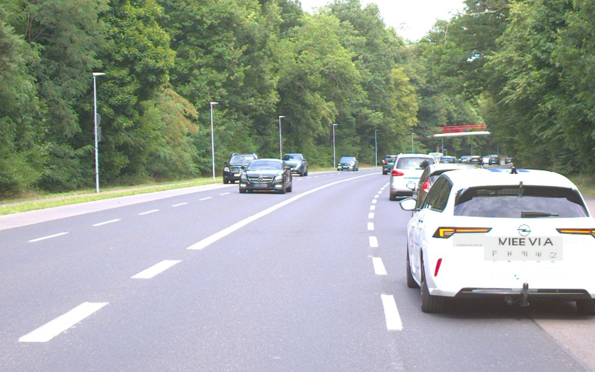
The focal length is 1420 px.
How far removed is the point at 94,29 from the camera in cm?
6521

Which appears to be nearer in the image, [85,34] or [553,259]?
[553,259]

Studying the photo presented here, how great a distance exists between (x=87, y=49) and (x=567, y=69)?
72.1 feet

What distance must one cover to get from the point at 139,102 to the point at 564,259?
6046 centimetres

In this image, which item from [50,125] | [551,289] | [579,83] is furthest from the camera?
[50,125]

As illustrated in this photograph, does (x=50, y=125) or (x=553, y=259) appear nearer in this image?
(x=553, y=259)

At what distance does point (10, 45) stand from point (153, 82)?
2281cm

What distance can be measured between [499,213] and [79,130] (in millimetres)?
55644

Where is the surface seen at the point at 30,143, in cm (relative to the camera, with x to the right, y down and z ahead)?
(-1126, -179, 5973)

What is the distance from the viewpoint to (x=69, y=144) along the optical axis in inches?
2596

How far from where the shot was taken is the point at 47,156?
62.2 meters

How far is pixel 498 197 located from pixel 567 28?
49.5 m

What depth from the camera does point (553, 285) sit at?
12.4 m

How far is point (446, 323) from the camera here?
13260mm

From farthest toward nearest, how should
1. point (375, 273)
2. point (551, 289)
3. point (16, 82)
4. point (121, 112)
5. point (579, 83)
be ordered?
1. point (121, 112)
2. point (579, 83)
3. point (16, 82)
4. point (375, 273)
5. point (551, 289)

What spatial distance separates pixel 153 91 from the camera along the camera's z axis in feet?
249

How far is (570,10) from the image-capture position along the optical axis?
61655 mm

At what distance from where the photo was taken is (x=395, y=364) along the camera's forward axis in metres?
10.6

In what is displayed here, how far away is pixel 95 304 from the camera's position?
14.7 m

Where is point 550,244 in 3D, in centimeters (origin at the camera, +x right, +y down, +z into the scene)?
(221, 50, 1249)

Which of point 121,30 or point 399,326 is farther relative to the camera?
point 121,30

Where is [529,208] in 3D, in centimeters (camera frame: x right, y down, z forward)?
(207, 20, 1273)

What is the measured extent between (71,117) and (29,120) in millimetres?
12443
